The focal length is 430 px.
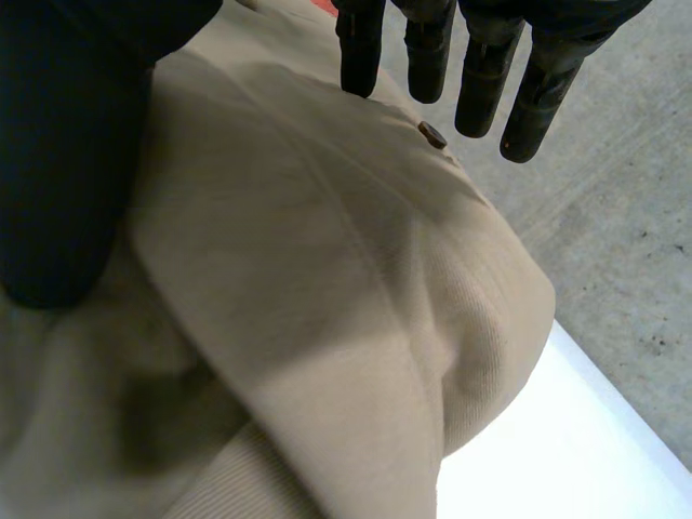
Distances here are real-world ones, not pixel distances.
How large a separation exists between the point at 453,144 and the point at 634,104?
0.800ft

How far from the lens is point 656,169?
20.96 inches

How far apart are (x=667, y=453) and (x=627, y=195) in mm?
309

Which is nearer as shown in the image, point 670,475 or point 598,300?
point 670,475

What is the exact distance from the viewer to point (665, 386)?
1.678 ft

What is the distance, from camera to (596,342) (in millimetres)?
555

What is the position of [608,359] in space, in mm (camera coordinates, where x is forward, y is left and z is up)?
(547, -344, -134)

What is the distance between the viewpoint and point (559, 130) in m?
0.600

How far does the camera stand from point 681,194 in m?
0.516

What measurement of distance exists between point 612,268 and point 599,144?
16.9 centimetres

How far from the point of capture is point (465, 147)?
0.677 meters

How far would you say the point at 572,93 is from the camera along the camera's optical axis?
593mm

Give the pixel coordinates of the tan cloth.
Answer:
(325, 281)

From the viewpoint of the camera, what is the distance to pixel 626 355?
1.759 feet

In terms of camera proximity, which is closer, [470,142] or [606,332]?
[606,332]

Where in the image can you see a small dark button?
(433, 134)

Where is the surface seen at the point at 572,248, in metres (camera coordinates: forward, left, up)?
(0.580, -0.315, 0.011)

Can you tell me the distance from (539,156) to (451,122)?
0.497ft
